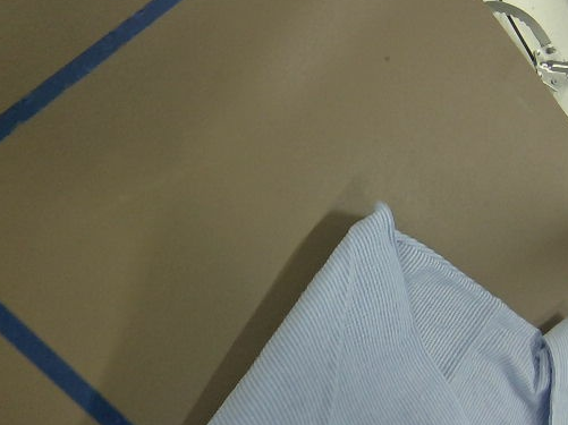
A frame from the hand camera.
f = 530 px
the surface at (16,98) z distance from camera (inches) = 10.2
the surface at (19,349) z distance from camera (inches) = 9.5
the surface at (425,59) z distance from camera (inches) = 15.5
